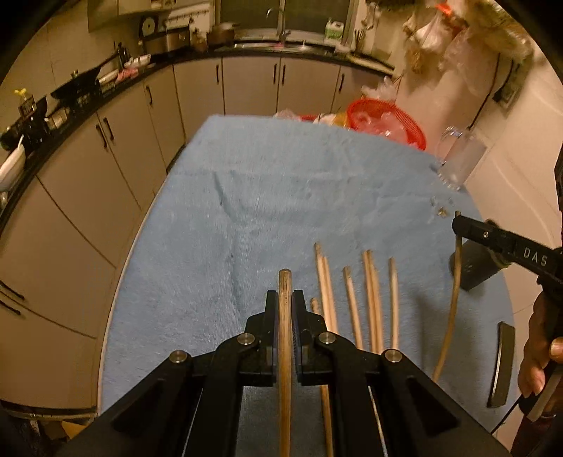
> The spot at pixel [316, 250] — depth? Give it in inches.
10.5 inches.
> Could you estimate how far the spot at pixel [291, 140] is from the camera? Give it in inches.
15.7 inches.
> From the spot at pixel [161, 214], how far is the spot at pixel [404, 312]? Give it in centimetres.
35.6 centimetres.
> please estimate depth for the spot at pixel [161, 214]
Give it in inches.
10.8 inches.
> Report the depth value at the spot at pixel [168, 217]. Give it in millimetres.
274 millimetres.
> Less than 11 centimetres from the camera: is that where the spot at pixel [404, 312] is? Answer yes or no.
No.
